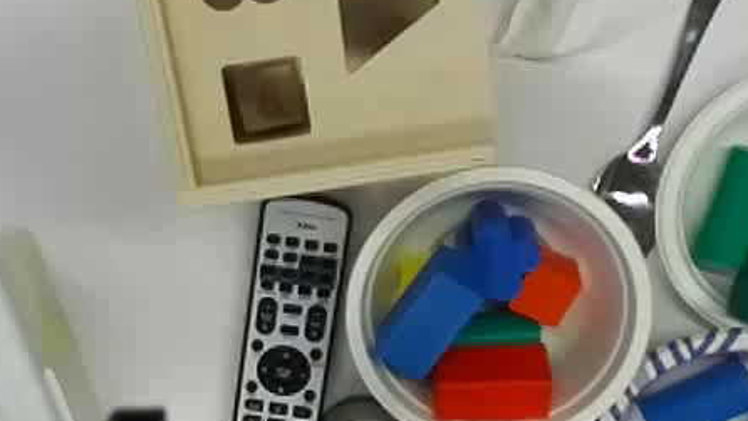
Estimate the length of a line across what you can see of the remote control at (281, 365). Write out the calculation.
Physical size: about 4.7 cm
Edges: (243, 360), (326, 372)
Size in the image = sqrt((326 - 243)^2 + (372 - 360)^2) = 84 px
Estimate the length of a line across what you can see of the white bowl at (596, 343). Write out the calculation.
Physical size: about 15.6 cm
Edges: (346, 310), (649, 310)
Size in the image = 649 - 346 = 303 px
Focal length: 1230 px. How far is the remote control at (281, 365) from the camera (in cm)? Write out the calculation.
Depth = focal length * physical size / size in the image = 1230 * 4.7 / 84 = 68.8 cm
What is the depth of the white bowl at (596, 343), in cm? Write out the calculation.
Depth = focal length * physical size / size in the image = 1230 * 15.6 / 303 = 63.3 cm
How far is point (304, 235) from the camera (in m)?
0.667
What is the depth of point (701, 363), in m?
0.691
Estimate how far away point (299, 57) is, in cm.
53.6
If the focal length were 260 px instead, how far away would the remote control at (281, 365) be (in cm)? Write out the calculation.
Depth = focal length * physical size / size in the image = 260 * 4.7 / 84 = 14.5 cm
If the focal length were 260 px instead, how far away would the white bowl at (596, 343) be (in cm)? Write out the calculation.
Depth = focal length * physical size / size in the image = 260 * 15.6 / 303 = 13.4 cm
